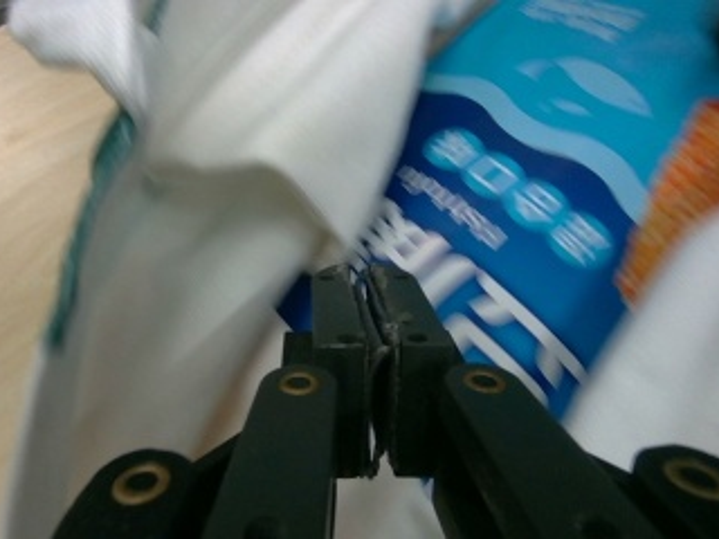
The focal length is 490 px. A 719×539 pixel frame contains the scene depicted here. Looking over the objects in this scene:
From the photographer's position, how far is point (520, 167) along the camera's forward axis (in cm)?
15.4

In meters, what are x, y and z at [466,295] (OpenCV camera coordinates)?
(0.030, 0.007, 0.143)

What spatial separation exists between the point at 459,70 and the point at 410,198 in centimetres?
5.6

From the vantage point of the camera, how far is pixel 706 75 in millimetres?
162

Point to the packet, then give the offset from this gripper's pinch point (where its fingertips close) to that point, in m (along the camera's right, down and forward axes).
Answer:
(520, 212), offset (0.047, -0.025, 0.035)

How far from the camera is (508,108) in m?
0.164

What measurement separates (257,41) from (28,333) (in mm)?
164

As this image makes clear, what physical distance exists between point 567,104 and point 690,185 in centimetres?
4.3

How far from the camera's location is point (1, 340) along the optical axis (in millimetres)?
201

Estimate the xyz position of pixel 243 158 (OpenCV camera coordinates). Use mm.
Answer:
(-26, -25, 107)

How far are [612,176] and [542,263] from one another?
3.6 centimetres

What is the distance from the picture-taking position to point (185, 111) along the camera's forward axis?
11.0 centimetres

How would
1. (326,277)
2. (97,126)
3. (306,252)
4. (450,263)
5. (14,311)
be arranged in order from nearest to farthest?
(326,277) < (306,252) < (450,263) < (14,311) < (97,126)

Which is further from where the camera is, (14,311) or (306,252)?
(14,311)

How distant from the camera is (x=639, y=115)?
0.158m

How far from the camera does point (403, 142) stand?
0.162 metres

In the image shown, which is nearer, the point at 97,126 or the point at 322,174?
the point at 322,174

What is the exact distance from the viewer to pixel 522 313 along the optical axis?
141mm
